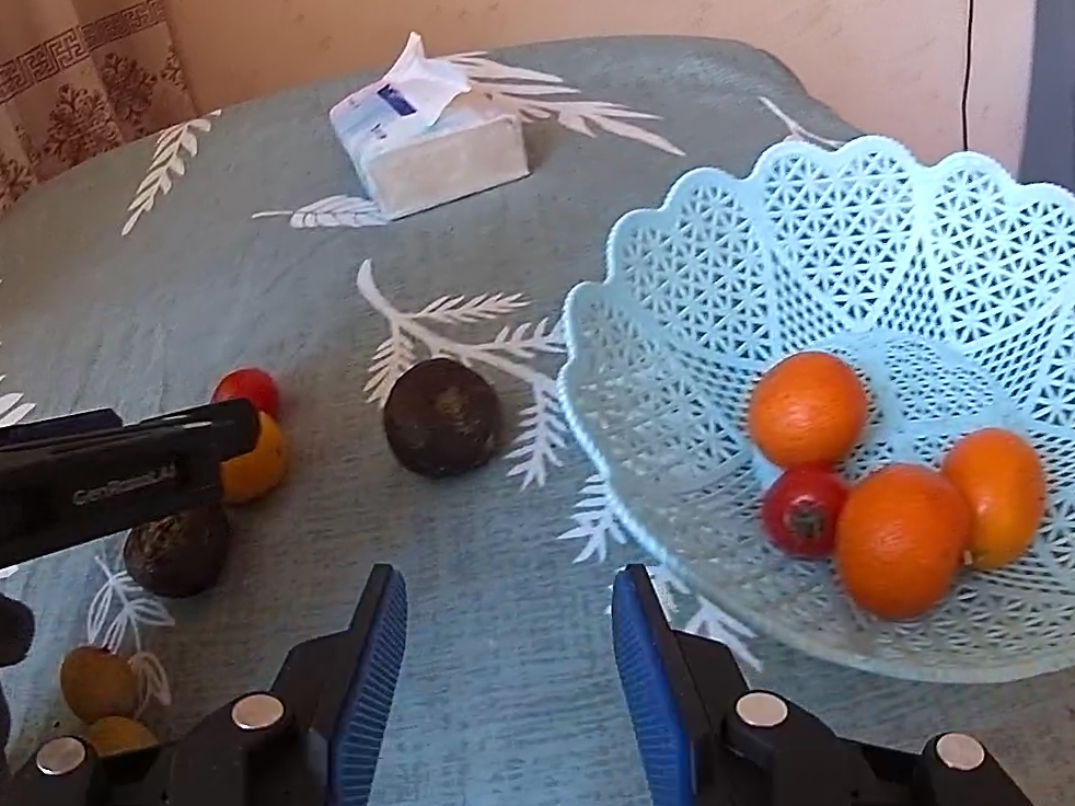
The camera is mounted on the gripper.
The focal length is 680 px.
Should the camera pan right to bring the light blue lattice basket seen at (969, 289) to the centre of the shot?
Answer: yes
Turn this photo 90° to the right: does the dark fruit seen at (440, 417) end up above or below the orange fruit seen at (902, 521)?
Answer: above
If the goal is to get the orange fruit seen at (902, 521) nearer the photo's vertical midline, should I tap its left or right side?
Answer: right
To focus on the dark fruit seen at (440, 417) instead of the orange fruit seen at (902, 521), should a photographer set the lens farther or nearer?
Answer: farther
